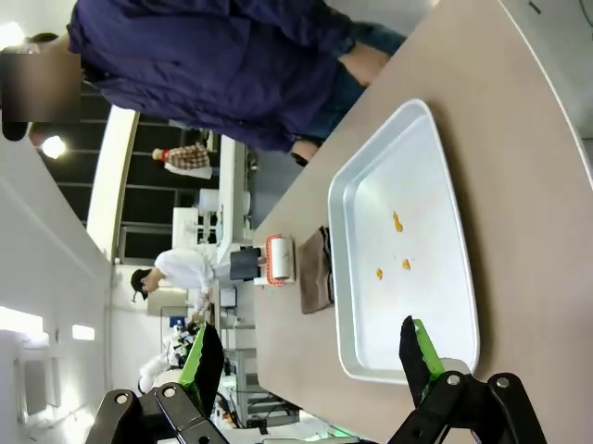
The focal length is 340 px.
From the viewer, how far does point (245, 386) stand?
234.5cm

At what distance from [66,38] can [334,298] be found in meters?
0.862

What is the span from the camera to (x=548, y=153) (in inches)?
9.26

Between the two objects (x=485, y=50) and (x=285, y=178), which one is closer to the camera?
(x=485, y=50)

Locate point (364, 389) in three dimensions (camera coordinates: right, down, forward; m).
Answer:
(0.113, 0.264, 0.506)

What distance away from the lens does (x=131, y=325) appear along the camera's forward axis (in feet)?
16.279

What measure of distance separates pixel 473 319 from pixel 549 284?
0.279ft

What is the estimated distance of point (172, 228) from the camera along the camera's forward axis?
5.669 meters

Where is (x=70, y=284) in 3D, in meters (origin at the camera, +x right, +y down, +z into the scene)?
(-2.796, 0.687, 3.519)

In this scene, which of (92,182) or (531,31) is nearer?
(531,31)

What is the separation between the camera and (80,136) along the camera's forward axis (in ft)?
16.806

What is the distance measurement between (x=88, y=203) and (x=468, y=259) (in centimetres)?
593.7

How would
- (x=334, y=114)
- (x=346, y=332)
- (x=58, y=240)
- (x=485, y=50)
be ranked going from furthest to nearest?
(x=58, y=240) → (x=334, y=114) → (x=346, y=332) → (x=485, y=50)

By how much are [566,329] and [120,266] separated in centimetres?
590.8

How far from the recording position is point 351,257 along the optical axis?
581mm

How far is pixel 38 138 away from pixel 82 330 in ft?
11.285

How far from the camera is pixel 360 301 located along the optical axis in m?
0.539

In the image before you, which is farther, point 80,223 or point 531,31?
point 80,223

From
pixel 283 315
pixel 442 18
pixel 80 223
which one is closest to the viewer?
pixel 442 18

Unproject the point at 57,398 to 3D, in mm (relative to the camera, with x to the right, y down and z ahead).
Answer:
(-2511, 1785, 2601)

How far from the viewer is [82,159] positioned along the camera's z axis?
5.063 meters

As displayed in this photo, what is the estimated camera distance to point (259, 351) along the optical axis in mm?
1190

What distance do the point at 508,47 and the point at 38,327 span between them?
3.666 meters
